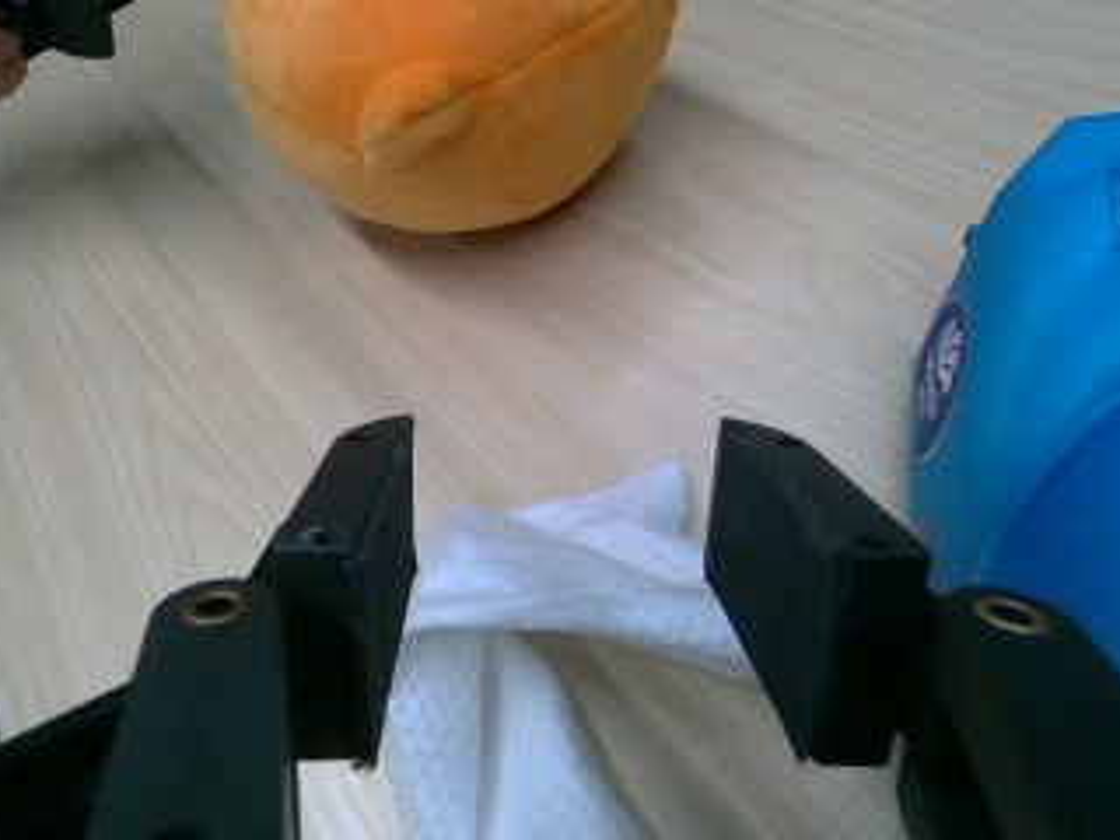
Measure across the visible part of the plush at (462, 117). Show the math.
Real span ≈ 11.4 cm
Endpoints: (250, 117), (635, 117)
Span in pixels = 635 − 250 = 385 px
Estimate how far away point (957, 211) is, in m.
0.214
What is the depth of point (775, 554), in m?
0.085
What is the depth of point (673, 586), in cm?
14.4
